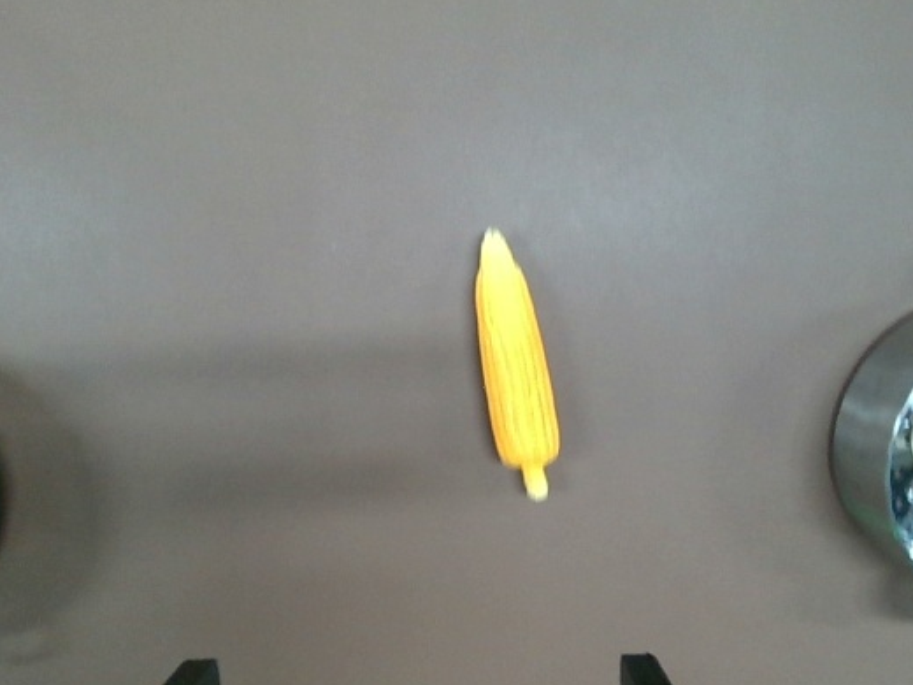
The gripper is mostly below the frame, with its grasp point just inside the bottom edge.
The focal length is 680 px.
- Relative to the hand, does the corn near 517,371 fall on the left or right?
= right
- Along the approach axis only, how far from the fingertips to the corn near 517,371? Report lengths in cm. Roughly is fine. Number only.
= 34
